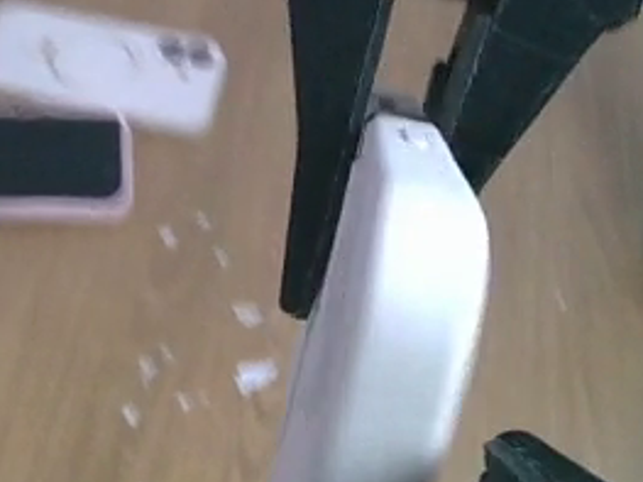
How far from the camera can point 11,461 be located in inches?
16.66

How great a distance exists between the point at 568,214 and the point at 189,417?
25.5 cm

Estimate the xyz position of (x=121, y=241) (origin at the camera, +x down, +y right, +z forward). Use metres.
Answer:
(0.000, -0.107, 0.506)

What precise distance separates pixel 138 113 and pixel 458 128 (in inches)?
16.11

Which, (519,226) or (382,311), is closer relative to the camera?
(382,311)

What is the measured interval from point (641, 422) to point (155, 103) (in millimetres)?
303

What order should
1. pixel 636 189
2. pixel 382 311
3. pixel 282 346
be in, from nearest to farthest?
pixel 382 311
pixel 282 346
pixel 636 189

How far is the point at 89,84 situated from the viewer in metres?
0.555

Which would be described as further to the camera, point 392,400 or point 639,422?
point 639,422

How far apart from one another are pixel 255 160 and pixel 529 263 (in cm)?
16.0

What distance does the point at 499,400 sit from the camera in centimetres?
49.6

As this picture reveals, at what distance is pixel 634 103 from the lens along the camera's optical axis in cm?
64.7

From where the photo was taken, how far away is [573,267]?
1.820ft

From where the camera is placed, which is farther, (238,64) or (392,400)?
(238,64)

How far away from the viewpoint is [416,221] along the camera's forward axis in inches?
3.66

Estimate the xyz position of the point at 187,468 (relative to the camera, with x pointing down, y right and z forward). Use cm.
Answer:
(10.2, -6.1, 44.0)

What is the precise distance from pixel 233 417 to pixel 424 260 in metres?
0.381

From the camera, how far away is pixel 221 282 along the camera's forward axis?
1.653ft

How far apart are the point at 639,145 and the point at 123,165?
0.318 m

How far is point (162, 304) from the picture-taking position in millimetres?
488

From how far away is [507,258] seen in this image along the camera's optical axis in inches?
21.67

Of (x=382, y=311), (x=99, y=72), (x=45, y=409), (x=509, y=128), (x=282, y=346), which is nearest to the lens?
(x=382, y=311)

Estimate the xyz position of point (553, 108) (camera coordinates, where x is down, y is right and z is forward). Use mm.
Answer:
(-84, 143, 631)
